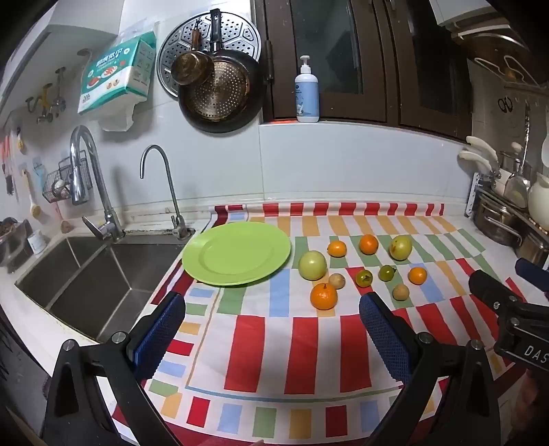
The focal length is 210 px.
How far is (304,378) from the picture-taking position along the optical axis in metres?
0.20

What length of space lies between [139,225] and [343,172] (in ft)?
2.15

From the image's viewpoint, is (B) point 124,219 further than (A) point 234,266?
Yes

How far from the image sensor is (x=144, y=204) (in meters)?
0.61

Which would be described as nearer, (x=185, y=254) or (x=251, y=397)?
(x=251, y=397)

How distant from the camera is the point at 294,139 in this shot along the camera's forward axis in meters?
0.49

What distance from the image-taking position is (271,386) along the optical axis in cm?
19.4

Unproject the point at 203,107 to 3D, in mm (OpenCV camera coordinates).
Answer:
(-165, -303, 424)

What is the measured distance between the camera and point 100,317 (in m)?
0.46

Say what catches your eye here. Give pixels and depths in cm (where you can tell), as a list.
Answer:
- green plate [237,253]: 43.0 cm
- sink [86,274]

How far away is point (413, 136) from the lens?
448mm

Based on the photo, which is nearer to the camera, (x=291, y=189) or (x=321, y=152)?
(x=321, y=152)

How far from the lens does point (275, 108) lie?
51.8 centimetres

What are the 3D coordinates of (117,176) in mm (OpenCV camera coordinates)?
(-531, -197, 565)

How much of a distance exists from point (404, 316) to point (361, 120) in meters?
0.52

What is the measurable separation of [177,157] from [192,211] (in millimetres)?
168

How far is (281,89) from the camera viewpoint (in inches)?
19.14

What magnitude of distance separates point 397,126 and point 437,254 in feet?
1.29
